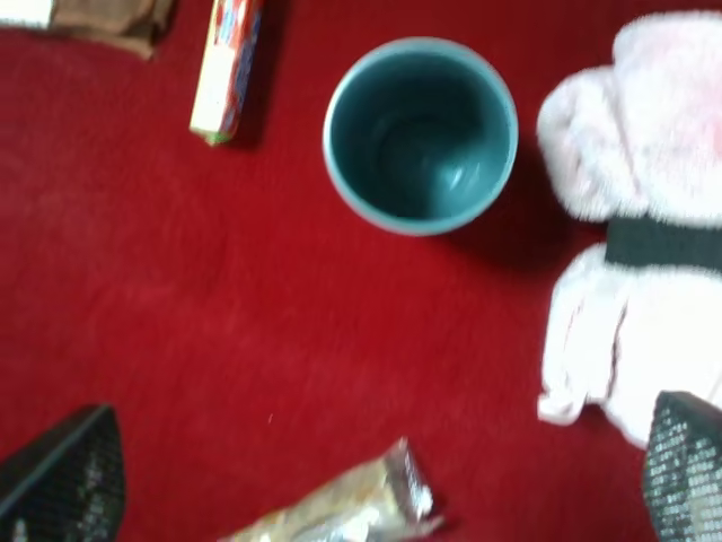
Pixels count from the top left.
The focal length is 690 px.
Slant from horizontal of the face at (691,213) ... 43 deg
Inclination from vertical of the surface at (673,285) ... 55 deg
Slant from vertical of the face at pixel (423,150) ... 86 deg
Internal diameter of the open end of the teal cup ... 7 cm
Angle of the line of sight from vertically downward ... 7 deg
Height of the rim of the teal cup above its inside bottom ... 11 cm
